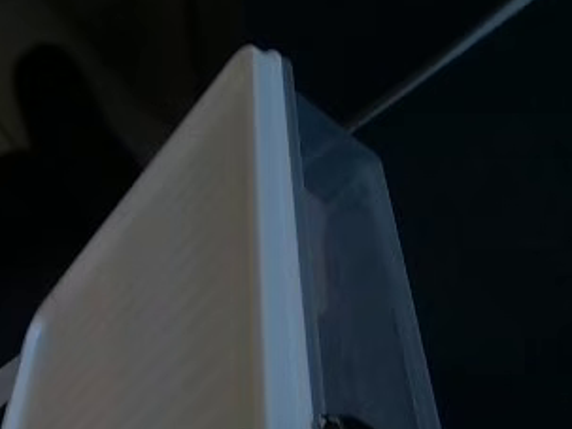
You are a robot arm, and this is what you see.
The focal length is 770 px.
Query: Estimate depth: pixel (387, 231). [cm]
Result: 24.6 cm
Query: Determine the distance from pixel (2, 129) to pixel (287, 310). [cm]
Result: 73.2 cm
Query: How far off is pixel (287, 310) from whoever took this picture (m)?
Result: 0.132 m
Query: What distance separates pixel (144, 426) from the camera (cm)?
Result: 19.6 cm
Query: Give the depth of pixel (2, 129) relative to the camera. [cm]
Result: 79.3 cm
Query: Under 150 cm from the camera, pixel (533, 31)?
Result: yes
